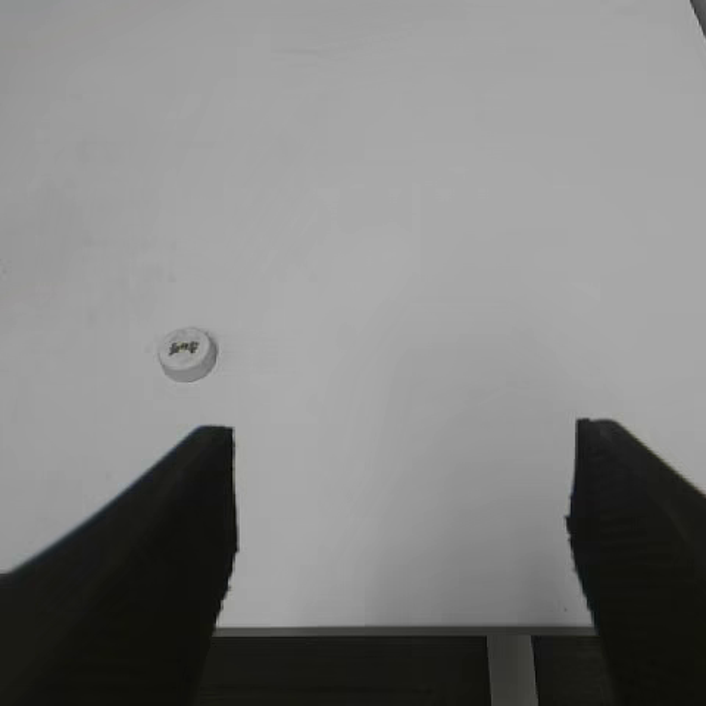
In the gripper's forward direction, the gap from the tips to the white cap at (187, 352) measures 0.276 metres.
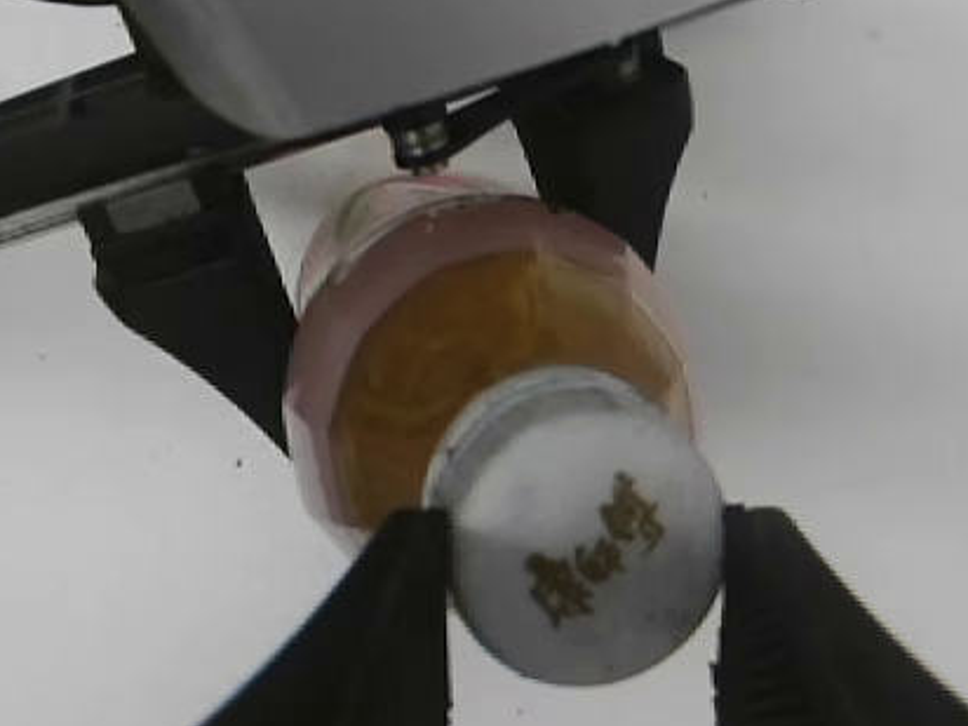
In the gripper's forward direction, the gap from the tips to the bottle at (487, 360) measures 0.012 metres.
